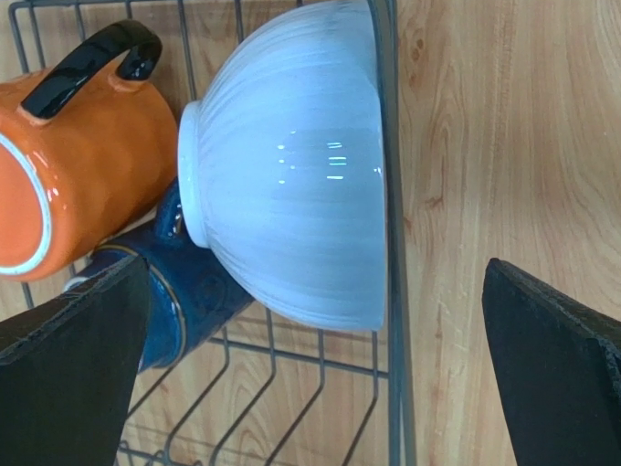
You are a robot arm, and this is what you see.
If the photo is trimmed a little at a time from the bottom, which of the dark blue mug at pixel (x=188, y=295) or the orange mug at pixel (x=51, y=177) gets cut off first? Answer: the dark blue mug
Suppose the orange mug at pixel (x=51, y=177) is to be moved into the dark blue mug at pixel (x=188, y=295)'s column of the photo. Is the needed shift toward the left? Answer: no
Would the claim 'the orange mug at pixel (x=51, y=177) sits to the left of the dark blue mug at pixel (x=188, y=295) from the camera's view' be a mistake? Answer: no
